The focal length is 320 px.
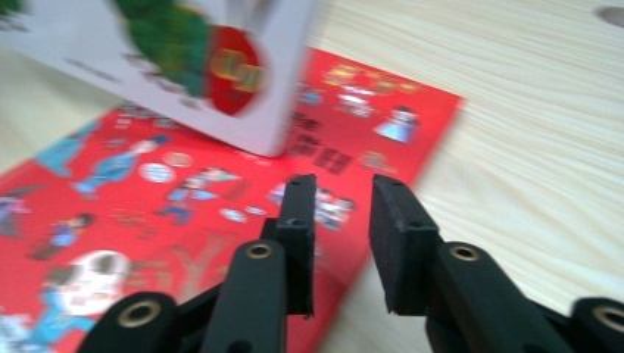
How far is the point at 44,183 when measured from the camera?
15.7 cm

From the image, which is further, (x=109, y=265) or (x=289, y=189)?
(x=109, y=265)

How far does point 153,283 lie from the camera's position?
0.406 feet

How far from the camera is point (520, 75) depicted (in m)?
0.230

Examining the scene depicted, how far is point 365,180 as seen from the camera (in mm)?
156

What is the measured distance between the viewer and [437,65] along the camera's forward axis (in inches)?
9.42

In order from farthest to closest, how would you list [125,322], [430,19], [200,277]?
1. [430,19]
2. [200,277]
3. [125,322]

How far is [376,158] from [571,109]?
0.476ft

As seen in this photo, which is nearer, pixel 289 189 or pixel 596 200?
pixel 289 189

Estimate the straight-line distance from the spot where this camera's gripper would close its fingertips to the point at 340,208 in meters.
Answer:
0.034

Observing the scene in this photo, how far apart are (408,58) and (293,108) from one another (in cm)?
11.4

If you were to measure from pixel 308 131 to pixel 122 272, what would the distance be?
0.109 metres

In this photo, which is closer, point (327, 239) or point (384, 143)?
point (327, 239)

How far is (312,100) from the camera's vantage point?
19.5 cm

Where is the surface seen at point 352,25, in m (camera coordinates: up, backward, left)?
(0.133, -0.282, -0.036)

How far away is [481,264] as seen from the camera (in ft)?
0.208

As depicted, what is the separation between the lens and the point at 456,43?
260mm

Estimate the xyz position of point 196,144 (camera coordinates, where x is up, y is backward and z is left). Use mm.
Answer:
(17, -172, 62)

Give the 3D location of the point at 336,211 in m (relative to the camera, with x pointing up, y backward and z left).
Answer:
(-0.016, -0.145, -0.011)

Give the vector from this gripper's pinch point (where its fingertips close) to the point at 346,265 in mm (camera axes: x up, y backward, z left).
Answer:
(-29, -16, -5)

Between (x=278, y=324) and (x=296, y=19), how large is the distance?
0.111 metres

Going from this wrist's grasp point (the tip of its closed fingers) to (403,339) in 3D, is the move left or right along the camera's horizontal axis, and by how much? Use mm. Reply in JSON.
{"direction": "right", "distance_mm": 26}

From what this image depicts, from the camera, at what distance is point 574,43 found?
258mm

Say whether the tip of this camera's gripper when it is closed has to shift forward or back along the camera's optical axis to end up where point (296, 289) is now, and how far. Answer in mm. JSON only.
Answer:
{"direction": "back", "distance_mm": 36}

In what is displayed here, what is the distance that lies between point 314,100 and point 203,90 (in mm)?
68

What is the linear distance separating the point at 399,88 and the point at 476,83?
65 mm

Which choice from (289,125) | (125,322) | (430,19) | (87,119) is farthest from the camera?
(430,19)
